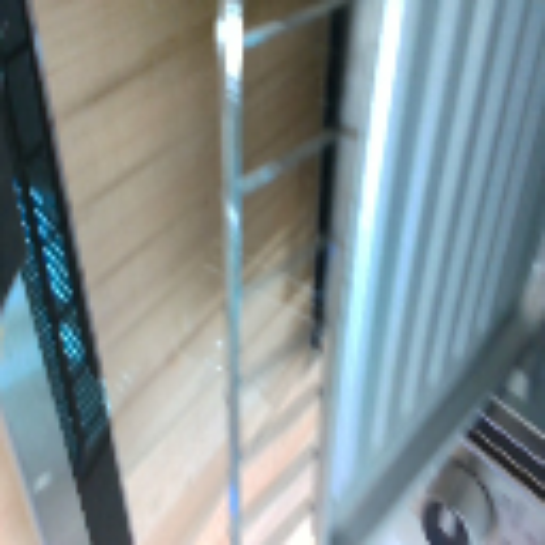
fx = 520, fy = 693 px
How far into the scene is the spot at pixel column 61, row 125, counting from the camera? In this image, the depth of the spot at pixel column 61, row 125 is roughly 16.4 cm.
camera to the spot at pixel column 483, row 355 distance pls Relative to the camera, the spot at pixel column 483, row 355 sits at a depth of 28.1 cm.
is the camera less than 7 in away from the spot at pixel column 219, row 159 no
